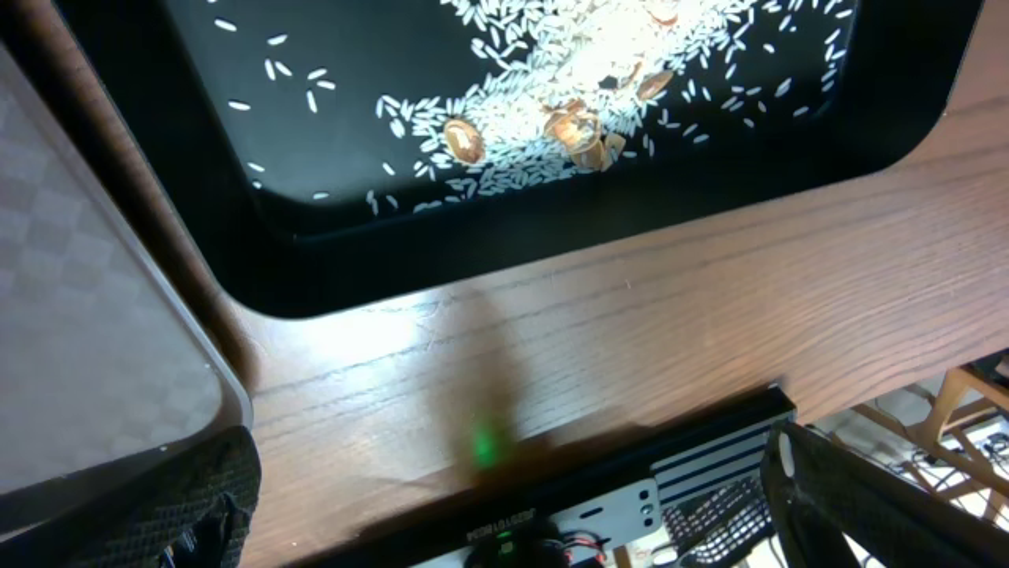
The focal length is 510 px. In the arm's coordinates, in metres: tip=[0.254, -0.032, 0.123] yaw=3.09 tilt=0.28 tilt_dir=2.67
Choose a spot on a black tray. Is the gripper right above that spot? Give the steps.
Black tray: pixel (306, 257)
Going straight down, the gripper lands at: (417, 200)
Error right in the picture ≈ -0.046 m
Error up in the picture ≈ -0.018 m
Picture right, in the arm's axes = (cos(yaw), sin(yaw)) = (cos(3.09), sin(3.09)) = (-0.999, 0.052)
Picture up, in the arm's axes = (-sin(yaw), cos(yaw)) = (-0.052, -0.999)
Move = error right · picture right + error up · picture up = -0.046 · (-0.999, 0.052) + (-0.018) · (-0.052, -0.999) = (0.047, 0.016) m
Target = tip + move = (0.254, -0.032) + (0.047, 0.016) = (0.301, -0.016) m
Distance to move = √(0.047² + 0.016²) = 0.050 m
Lined up (within 0.02 m)? 0.050 ≥ 0.02, so no
